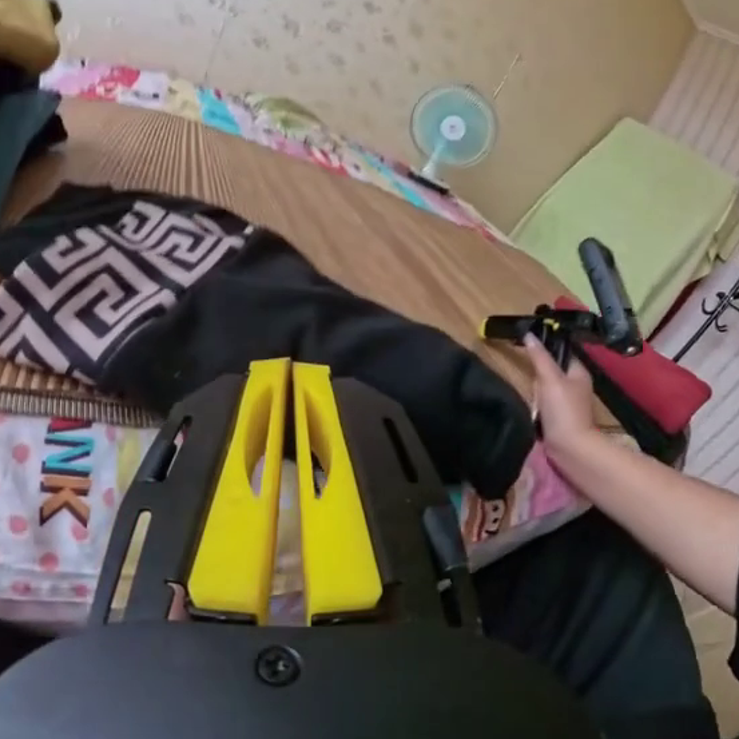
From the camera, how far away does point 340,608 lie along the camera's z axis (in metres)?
0.060

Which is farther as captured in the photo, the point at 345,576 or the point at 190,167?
the point at 190,167

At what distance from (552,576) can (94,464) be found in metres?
0.575

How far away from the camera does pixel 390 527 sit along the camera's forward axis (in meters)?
0.075

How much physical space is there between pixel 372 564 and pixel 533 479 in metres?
0.388

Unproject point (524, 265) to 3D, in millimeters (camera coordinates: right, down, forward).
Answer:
(587, -380, 1341)

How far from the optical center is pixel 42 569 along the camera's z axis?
4.97 inches

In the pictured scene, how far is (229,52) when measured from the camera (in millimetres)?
1213

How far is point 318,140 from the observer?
4.217 feet

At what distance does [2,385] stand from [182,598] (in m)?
0.191

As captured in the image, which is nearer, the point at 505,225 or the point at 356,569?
the point at 356,569

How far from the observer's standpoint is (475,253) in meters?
1.058

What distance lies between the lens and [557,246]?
7.839ft

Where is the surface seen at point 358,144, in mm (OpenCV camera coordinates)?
(-14, -1108, 1696)

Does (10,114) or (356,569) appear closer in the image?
(356,569)

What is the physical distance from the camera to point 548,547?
1.633ft

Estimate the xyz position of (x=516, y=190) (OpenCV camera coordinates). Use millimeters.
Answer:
(1031, -1183, 2333)

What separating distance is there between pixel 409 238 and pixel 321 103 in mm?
1240

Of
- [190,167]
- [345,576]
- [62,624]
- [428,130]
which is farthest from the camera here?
[428,130]

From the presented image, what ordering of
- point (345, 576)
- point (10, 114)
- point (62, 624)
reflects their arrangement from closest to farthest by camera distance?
point (345, 576) → point (62, 624) → point (10, 114)

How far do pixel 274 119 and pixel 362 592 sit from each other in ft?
5.027

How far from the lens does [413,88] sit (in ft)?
5.318

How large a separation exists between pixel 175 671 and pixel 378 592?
1.49 inches
